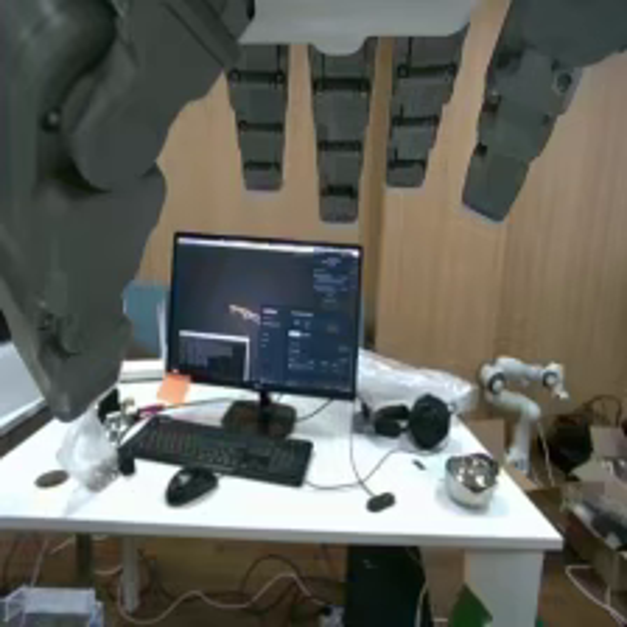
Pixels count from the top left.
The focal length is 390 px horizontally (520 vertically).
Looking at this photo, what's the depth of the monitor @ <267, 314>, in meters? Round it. 1.1m
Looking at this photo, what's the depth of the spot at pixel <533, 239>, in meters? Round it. 2.8m
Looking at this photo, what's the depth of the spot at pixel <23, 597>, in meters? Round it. 0.4m
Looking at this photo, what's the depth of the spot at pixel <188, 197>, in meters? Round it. 2.7m
